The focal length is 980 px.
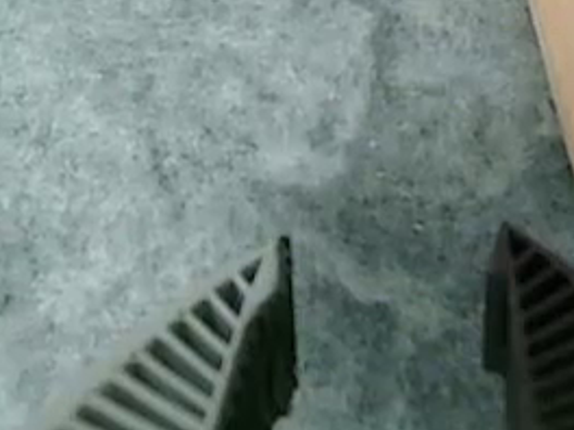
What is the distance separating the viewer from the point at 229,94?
0.142 m

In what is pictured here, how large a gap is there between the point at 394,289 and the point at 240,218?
24mm

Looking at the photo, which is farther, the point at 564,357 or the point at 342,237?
the point at 342,237

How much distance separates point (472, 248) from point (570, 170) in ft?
0.056

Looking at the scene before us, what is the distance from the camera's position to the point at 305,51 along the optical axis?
0.140 metres

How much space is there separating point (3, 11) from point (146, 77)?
0.084 feet

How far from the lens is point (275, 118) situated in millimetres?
140

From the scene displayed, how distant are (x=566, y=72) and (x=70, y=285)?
0.075 metres

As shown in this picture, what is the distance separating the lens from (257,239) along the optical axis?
5.43 inches

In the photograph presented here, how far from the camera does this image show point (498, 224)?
0.130 m

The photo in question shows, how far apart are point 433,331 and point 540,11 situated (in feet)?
0.150

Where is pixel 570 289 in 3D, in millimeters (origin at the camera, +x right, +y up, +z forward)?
(31, -8, 106)

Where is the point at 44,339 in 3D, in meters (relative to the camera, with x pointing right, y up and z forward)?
(-0.033, -0.017, 0.144)

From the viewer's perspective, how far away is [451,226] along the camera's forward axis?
0.132 meters

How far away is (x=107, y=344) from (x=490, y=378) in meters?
0.053

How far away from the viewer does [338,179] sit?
137 millimetres

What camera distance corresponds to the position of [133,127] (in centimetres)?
14.5

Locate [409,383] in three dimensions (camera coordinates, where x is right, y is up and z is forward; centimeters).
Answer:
(1.6, -2.2, 13.1)

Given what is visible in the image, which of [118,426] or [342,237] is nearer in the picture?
[118,426]

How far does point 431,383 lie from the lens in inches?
5.15

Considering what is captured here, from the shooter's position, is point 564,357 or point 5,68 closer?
point 564,357
